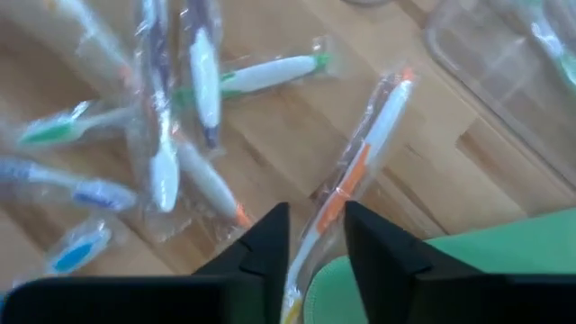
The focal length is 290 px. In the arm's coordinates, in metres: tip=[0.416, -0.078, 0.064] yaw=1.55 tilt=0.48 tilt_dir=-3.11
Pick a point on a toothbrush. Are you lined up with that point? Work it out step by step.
Toothbrush: at (202, 50)
Going straight down, the gripper lands at: (314, 205)
Offset right in the picture ≈ -0.066 m
Offset up in the picture ≈ 0.090 m
Picture right, in the arm's axes = (cos(yaw), sin(yaw)) = (cos(1.55), sin(1.55)) = (0.021, 1.000)
Picture up, in the arm's axes = (-sin(yaw), cos(yaw)) = (-1.000, 0.021)
Move = offset right · picture right + offset up · picture up = -0.066 · (0.021, 1.000) + 0.090 · (-1.000, 0.021) = (-0.091, -0.064) m
New position = tip + move = (0.416, -0.078) + (-0.091, -0.064) = (0.325, -0.142) m
Distance to move = √((-0.091)² + (-0.064)²) = 0.111 m
Lined up (within 0.02 m)? 0.111 ≥ 0.02, so no
